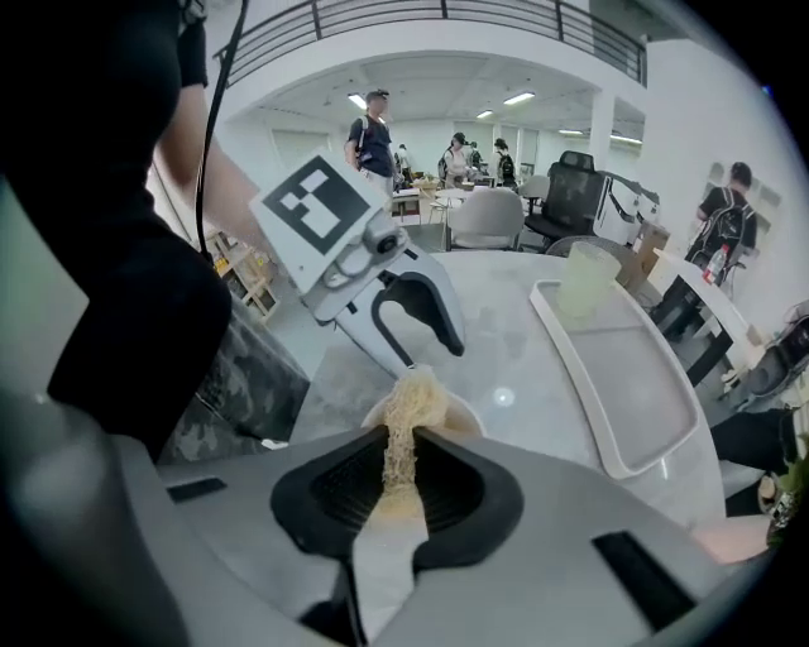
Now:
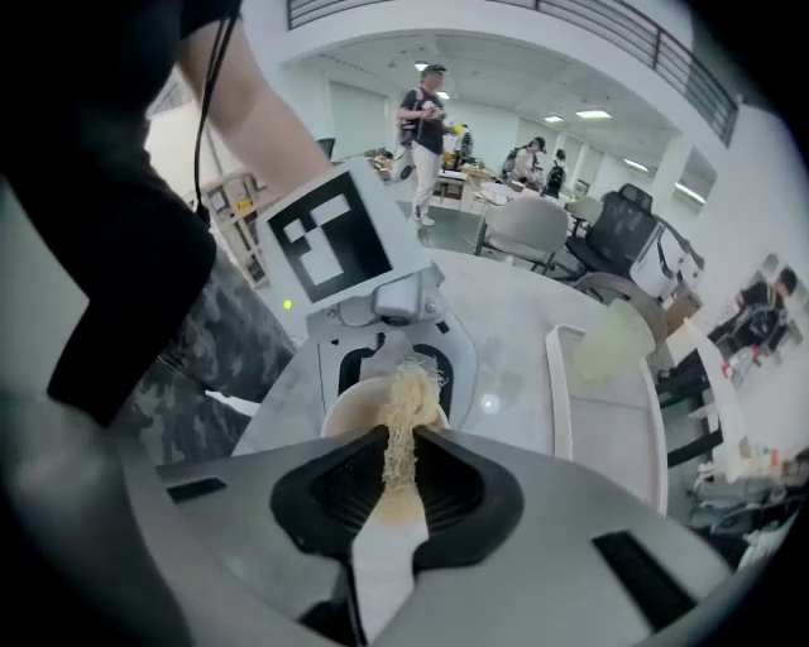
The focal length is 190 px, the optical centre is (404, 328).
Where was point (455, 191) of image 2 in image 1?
[413, 207]
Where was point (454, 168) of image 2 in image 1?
[406, 186]
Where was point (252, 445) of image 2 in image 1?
hidden
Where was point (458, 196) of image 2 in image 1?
[416, 211]
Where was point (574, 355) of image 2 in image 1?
[559, 302]
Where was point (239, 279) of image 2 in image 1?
[251, 317]
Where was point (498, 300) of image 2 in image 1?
[480, 280]
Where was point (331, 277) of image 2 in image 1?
moved
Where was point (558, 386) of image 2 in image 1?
[553, 329]
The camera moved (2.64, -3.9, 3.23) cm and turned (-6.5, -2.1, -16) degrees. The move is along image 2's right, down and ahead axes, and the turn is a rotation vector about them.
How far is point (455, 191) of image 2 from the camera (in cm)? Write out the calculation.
Same point in image 1: (413, 207)
Lens distortion: too large to triangulate
Depth by eye ≈ 200.6 cm
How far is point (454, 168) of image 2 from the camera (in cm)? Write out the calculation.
Same point in image 1: (406, 186)
Lens distortion: too large to triangulate
Depth by eye ≈ 253.8 cm
